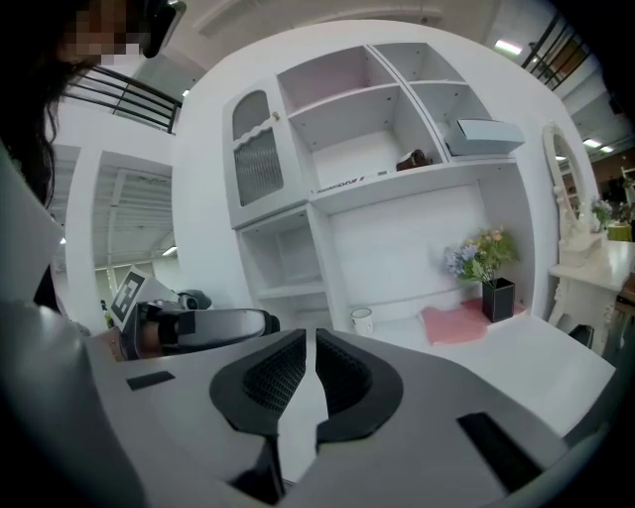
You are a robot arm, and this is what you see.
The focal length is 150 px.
At which pixel can you see the cup, and how far away, in millimeters?
<362, 320>, 519 mm
How far from the camera would you say the surface at <335, 274> is in millimeters? Just the number.
538
